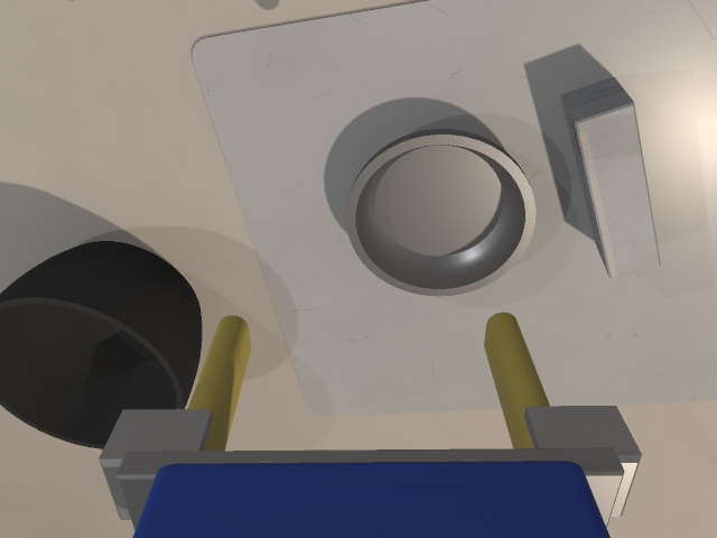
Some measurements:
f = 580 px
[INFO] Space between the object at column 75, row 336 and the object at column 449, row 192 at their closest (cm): 9
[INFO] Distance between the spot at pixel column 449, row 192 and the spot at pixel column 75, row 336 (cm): 23
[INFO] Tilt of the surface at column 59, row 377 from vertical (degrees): 8
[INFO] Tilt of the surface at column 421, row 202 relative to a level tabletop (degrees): 0
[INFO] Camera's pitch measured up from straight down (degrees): 37
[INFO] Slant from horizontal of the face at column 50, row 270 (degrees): 85
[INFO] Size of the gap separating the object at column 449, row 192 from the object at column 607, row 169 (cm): 2
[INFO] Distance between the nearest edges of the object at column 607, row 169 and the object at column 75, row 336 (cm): 20
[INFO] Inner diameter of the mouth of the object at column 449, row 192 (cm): 7
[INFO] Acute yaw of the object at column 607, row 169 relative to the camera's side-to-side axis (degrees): 67
